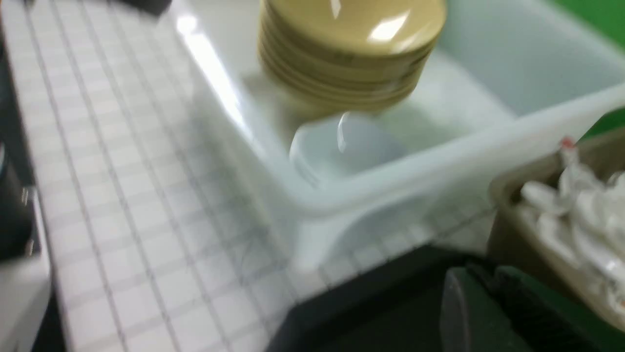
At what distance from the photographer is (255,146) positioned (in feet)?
1.242

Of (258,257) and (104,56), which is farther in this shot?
(104,56)

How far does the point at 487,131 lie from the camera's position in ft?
1.397

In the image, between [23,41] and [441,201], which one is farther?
[23,41]

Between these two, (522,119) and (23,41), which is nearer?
(522,119)

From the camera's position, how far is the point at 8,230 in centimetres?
42.2

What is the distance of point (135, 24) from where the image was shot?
2.430 feet

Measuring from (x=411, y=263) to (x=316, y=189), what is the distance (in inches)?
6.20

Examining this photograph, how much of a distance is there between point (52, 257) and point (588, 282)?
1.720 ft

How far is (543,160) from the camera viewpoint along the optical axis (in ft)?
1.594

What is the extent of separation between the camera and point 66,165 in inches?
20.21

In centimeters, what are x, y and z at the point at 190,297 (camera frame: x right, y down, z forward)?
(-12.4, 10.7, 41.9)

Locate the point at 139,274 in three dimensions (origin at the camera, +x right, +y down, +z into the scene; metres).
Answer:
(-0.177, 0.088, 0.431)

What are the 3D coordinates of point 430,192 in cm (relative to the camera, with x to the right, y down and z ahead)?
(11.2, 0.9, 45.7)

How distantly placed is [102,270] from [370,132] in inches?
12.55

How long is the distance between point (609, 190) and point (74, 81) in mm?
683

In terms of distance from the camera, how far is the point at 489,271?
46.7 cm

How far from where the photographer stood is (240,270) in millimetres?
443

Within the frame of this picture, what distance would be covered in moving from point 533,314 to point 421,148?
52.6cm

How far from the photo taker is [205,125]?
1.929 ft

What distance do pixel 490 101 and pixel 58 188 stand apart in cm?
59.9
